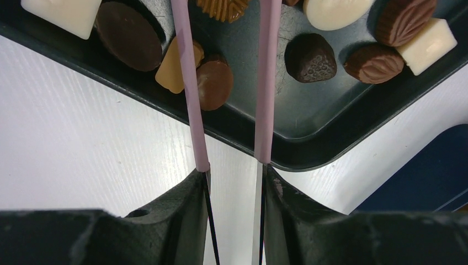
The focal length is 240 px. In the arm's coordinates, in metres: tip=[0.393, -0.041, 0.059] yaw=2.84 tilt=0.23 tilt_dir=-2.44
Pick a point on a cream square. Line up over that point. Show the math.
Cream square: pixel (434, 41)
Where the gripper would land: (230, 137)
Gap right in the image ≈ 0.129 m
Gap up in the image ≈ 0.060 m
Image right, in the arm's axes = (cos(yaw), sin(yaw)) = (cos(2.84), sin(2.84)) = (-0.955, 0.297)
Image up, in the arm's axes = (-sin(yaw), cos(yaw)) = (-0.297, -0.955)
Move = gap right * image right + gap up * image up = 0.129 * (-0.955, 0.297) + 0.060 * (-0.297, -0.955) = (-0.141, -0.019) m
New position = tip + move = (0.393, -0.041) + (-0.141, -0.019) = (0.252, -0.060) m
Distance to move = sqrt((-0.141)^2 + (-0.019)^2) = 0.142 m
Lined up already (within 0.02 m)? 0.142 >= 0.02, so no
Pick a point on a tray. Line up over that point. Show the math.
Tray: pixel (330, 111)
Where the gripper would land: (230, 137)
Gap right in the image ≈ 0.085 m
Gap up in the image ≈ -0.002 m
Image right, in the arm's axes = (cos(yaw), sin(yaw)) = (cos(2.84), sin(2.84)) = (-0.955, 0.297)
Image up, in the arm's axes = (-sin(yaw), cos(yaw)) = (-0.297, -0.955)
Move = gap right * image right + gap up * image up = 0.085 * (-0.955, 0.297) + (-0.002) * (-0.297, -0.955) = (-0.081, 0.027) m
New position = tip + move = (0.393, -0.041) + (-0.081, 0.027) = (0.312, -0.014) m
Distance to move = sqrt((-0.081)^2 + 0.027^2) = 0.085 m
Lined up already (within 0.02 m)? 0.085 >= 0.02, so no
